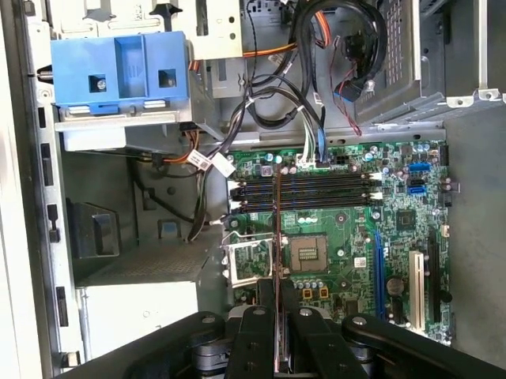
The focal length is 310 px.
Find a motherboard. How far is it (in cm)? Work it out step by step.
Pixel: (366, 229)
Edges: (228, 242), (447, 242)
Size in the image = 447 − 228 = 219 px
Physical size ≈ 24.4 cm
Distance = focal length × physical size / size in the image = 310 × 24.4 / 219 = 34.5 cm
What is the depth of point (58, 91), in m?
0.187
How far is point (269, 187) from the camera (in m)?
0.337
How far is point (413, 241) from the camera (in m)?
0.345
